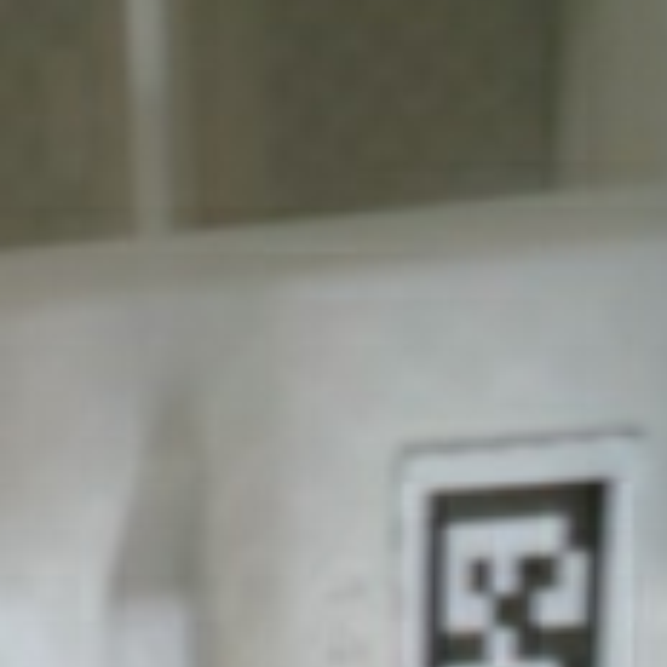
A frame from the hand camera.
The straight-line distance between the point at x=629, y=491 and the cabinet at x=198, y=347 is 1.8 inches.
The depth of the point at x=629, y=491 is 3.9 inches.
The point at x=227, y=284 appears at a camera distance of 3.6 inches.
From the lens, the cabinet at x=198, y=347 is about 3.6 inches away.
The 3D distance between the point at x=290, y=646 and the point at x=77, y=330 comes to 1.2 inches.
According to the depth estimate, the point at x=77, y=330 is 3.6 inches from the camera.
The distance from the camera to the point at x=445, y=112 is 5.9 inches.
